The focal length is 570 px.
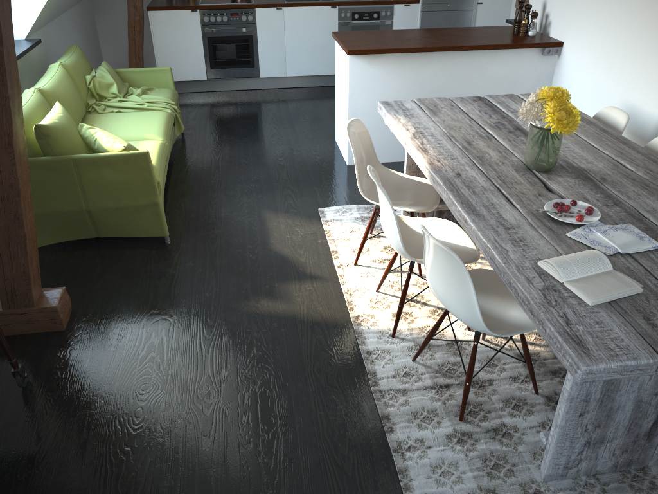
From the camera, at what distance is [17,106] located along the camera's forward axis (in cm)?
236

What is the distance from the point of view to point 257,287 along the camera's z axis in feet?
10.4

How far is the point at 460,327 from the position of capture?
286cm

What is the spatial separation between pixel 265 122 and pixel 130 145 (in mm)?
2335

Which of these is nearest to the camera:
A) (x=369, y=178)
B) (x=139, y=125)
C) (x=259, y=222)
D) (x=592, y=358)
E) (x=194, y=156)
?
(x=592, y=358)

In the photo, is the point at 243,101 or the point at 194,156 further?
the point at 243,101

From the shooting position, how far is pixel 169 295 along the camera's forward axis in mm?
3106

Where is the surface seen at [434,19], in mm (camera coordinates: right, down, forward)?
(1174, -2539, 6370)

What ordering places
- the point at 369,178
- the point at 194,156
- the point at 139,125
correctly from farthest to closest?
the point at 194,156 > the point at 139,125 > the point at 369,178

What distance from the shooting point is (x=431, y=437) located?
2266 mm

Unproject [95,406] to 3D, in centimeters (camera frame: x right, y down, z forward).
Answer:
(-99, 68, 242)

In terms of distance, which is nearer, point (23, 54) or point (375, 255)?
point (375, 255)

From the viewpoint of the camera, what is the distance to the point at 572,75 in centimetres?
427

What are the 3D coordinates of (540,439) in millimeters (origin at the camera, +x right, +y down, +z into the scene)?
(770, 700, 2080)

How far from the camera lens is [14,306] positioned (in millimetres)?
2752

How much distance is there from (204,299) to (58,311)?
712 millimetres

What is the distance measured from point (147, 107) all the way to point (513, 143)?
9.56ft

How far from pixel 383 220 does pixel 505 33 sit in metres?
2.85

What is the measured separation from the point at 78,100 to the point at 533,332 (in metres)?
3.45

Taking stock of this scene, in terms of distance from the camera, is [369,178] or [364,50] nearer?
[369,178]

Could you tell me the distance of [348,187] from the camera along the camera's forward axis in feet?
14.1

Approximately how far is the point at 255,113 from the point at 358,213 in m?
2.41

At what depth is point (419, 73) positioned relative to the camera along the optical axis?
4.36 meters
